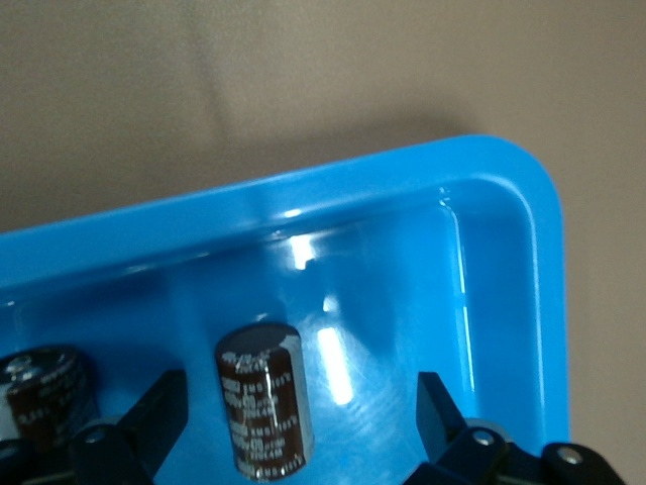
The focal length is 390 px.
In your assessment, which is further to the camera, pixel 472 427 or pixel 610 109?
pixel 610 109

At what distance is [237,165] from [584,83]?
14.6 cm

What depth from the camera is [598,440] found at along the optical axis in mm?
212

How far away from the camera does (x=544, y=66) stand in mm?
155

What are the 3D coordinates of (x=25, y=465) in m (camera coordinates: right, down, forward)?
(-0.074, 0.054, 0.096)

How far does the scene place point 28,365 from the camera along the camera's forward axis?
0.12 m

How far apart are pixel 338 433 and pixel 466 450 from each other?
8.1 centimetres

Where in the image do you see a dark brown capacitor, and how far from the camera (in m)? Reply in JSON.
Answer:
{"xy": [262, 408], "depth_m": 0.123}

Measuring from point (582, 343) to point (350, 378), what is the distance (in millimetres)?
121

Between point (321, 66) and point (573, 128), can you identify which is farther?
point (573, 128)

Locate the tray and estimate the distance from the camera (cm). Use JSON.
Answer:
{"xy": [404, 167], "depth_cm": 11.6}

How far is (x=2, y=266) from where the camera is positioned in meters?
0.10

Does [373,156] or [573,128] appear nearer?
[373,156]

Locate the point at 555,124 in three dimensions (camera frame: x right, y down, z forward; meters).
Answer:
(0.096, -0.051, 0.163)

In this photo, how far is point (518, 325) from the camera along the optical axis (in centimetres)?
15.0

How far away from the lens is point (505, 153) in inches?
4.87

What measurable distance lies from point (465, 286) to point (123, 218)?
0.13m

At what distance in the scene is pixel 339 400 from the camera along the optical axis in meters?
0.17

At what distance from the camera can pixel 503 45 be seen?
0.15m
